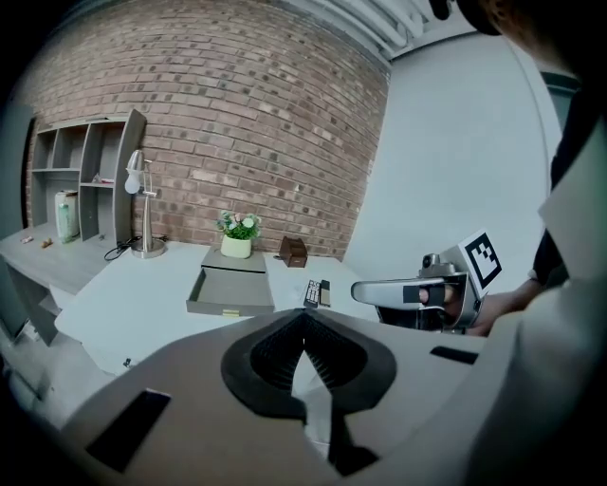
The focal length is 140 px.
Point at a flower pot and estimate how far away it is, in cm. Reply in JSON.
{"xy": [237, 249], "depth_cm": 54.7}
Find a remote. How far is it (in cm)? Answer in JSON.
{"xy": [313, 294], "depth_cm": 51.7}
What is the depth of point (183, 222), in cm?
59.1
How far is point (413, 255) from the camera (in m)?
0.66
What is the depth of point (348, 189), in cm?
92.4
